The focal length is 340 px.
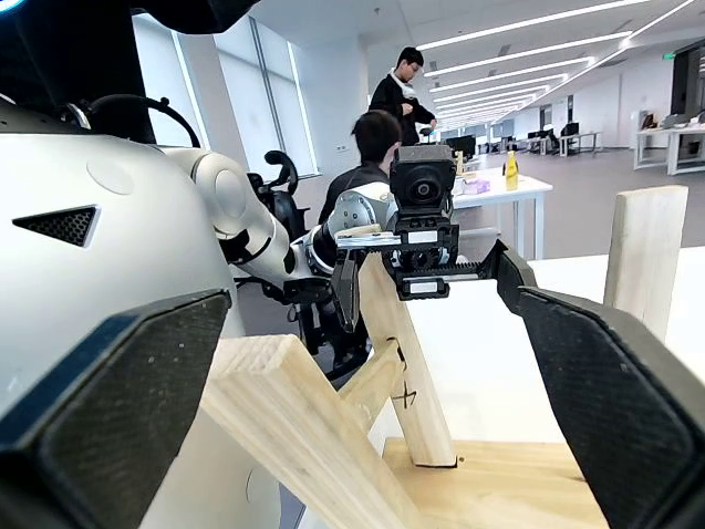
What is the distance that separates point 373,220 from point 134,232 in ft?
0.725

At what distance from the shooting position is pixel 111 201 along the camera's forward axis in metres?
0.179

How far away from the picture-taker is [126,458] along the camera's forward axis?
0.061 m

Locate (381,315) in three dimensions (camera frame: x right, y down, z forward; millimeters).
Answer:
(24, 43, 276)

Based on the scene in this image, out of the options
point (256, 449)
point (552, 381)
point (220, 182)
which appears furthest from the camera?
point (220, 182)

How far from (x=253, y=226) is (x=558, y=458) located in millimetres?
375

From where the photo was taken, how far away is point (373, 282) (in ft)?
0.889

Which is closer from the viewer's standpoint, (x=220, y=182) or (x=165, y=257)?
(x=165, y=257)

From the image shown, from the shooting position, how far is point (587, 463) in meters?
0.062

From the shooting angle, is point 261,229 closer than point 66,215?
No

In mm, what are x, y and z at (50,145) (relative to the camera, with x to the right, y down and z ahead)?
(-147, -58, 171)

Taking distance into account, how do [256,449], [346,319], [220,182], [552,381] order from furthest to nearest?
[220,182] > [346,319] > [256,449] > [552,381]

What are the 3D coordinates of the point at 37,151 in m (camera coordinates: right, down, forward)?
(-0.148, -0.053, 0.164)

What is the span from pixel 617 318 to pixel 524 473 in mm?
315

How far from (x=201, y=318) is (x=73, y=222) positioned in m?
0.122

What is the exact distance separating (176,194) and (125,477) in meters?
0.193

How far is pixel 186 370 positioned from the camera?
0.079 m

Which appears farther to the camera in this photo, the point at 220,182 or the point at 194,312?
the point at 220,182

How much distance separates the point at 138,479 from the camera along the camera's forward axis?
0.065 meters

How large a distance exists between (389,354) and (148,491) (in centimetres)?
21.6

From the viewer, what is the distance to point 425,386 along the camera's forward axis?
0.966ft

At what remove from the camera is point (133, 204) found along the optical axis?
0.622 feet

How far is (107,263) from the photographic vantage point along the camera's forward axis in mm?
164
